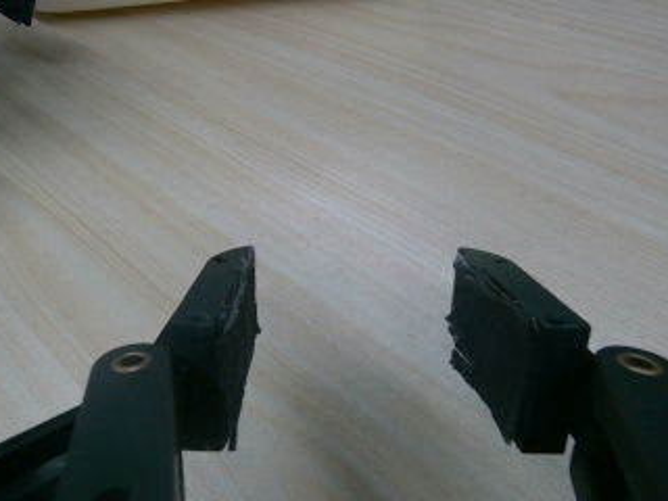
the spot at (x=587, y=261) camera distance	14.6 centimetres
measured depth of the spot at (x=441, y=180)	16.8 centimetres
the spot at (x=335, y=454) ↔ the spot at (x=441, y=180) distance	10.1 centimetres
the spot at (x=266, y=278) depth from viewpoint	14.8 centimetres
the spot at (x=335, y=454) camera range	11.7 centimetres
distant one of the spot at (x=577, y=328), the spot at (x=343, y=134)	the spot at (x=343, y=134)
